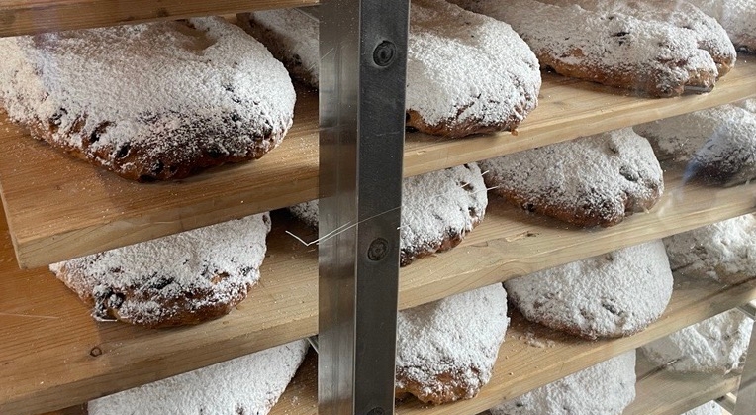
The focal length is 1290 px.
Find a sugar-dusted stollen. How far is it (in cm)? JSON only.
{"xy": [172, 274], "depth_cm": 106.5}
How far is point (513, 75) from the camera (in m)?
1.141
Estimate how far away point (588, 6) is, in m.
1.265
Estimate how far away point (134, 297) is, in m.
1.058
